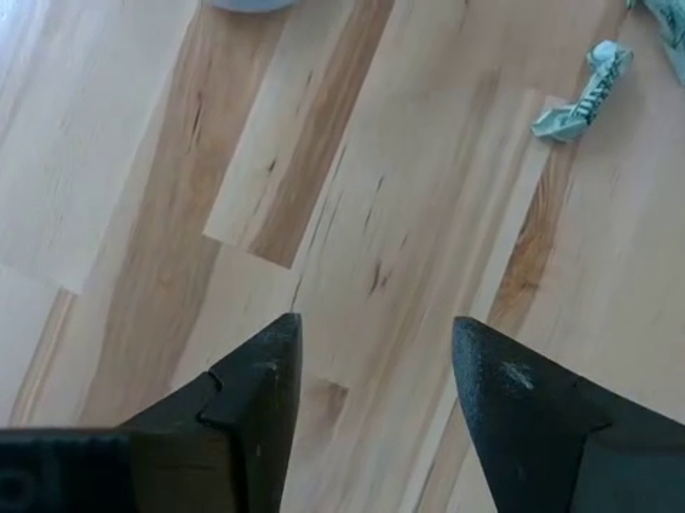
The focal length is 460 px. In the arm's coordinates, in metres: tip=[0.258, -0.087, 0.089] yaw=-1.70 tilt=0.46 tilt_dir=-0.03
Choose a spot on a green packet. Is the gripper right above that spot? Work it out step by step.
Green packet: at (564, 121)
Going straight down, the gripper lands at: (376, 328)
Offset right in the picture ≈ 0.079 m
Offset up in the picture ≈ 0.085 m
Picture right, in the arm's axes = (cos(yaw), sin(yaw)) = (cos(-1.70), sin(-1.70)) = (-0.129, -0.992)
Picture up, in the arm's axes = (-sin(yaw), cos(yaw)) = (0.992, -0.129)
Move = offset right · picture right + offset up · picture up = 0.079 · (-0.129, -0.992) + 0.085 · (0.992, -0.129) = (0.074, -0.089) m
Goal = tip + move = (0.258, -0.087) + (0.074, -0.089) = (0.332, -0.176) m
Distance to move = √(0.074² + (-0.089)²) = 0.116 m
Lined up (within 0.02 m)? 0.116 ≥ 0.02, so no
